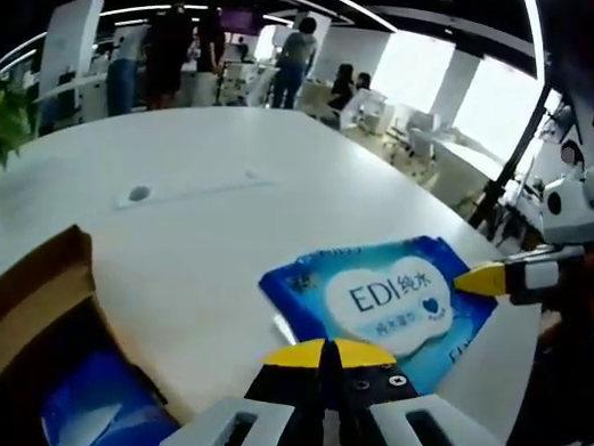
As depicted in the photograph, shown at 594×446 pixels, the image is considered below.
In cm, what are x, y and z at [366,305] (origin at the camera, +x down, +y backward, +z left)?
(5.1, -13.8, -4.2)

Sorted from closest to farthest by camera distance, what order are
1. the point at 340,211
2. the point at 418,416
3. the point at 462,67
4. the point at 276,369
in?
the point at 418,416
the point at 276,369
the point at 340,211
the point at 462,67

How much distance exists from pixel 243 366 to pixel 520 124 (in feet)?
16.751

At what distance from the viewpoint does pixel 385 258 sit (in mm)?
174

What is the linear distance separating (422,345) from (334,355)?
0.074 meters

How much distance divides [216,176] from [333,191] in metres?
0.233

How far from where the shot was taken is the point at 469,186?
1696mm

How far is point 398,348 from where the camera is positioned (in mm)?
122

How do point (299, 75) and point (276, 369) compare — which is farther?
point (299, 75)

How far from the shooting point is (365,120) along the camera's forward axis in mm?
4043

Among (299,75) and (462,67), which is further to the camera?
(462,67)

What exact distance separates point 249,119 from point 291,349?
81.3 centimetres

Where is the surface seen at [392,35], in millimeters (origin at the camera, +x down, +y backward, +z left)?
(-4422, -4041, -2004)

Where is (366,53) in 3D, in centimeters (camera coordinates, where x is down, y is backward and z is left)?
(-416.4, -462.8, -150.5)

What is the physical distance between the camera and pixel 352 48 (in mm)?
4845

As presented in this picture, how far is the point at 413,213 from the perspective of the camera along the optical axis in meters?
0.492

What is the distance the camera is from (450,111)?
370.8 centimetres

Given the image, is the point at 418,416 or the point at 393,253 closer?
the point at 418,416

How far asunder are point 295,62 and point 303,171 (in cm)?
286.3

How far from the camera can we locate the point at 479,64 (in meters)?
2.925

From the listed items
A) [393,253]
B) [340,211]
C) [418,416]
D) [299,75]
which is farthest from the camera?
[299,75]

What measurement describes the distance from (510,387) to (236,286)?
397 millimetres

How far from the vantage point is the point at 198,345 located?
0.194m
